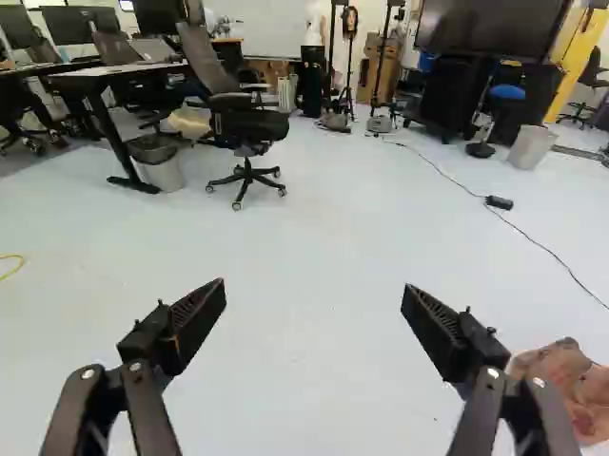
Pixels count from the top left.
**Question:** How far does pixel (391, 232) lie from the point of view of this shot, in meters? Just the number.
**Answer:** 1.63

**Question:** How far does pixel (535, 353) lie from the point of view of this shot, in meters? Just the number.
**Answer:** 0.83

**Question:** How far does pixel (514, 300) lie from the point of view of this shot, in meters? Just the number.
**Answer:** 1.20

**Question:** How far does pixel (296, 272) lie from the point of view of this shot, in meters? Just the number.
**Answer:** 1.33

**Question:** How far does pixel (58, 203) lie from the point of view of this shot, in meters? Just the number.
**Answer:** 1.77

